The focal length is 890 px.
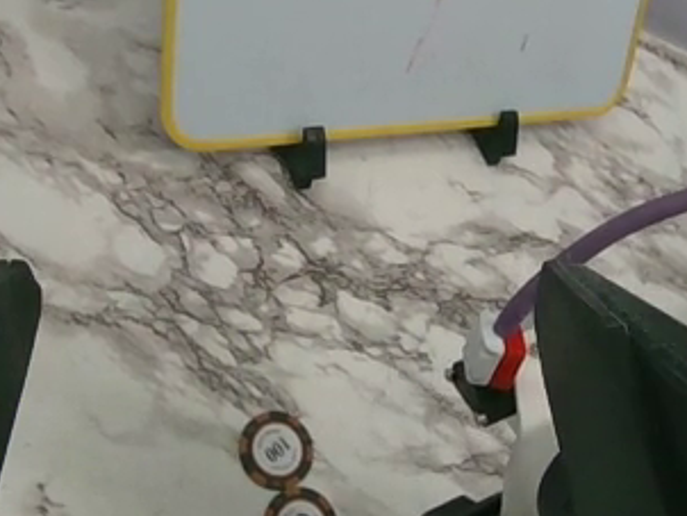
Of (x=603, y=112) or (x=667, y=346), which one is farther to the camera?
(x=603, y=112)

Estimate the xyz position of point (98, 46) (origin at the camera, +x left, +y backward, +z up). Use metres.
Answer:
(0.149, -0.530, 0.129)

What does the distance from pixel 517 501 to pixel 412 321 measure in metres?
0.238

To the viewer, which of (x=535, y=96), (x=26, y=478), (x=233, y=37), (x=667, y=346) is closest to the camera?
(x=667, y=346)

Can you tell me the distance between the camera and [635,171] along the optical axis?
67.3 centimetres

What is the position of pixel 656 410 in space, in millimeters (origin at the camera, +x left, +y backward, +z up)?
(-34, -100, -17)

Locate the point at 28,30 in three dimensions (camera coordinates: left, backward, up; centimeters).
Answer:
(18.7, -51.5, 13.5)

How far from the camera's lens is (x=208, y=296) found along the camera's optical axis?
491mm

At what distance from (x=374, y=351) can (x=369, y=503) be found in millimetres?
84

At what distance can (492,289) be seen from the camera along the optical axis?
1.872 feet

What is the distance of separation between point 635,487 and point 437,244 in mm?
464

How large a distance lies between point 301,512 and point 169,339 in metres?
0.110

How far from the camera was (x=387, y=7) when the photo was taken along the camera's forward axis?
20.37 inches

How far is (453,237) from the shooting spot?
57.6cm

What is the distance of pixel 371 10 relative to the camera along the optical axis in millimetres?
512

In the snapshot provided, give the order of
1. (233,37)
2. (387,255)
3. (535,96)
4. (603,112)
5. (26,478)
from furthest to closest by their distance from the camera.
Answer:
1. (603,112)
2. (535,96)
3. (387,255)
4. (233,37)
5. (26,478)

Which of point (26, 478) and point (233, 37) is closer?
point (26, 478)

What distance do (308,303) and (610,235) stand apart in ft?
0.874

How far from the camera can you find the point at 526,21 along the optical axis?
572mm

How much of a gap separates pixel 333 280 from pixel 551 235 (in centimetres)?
17.2

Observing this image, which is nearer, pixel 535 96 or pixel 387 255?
pixel 387 255

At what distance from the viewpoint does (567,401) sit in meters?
0.134

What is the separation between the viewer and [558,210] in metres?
0.624
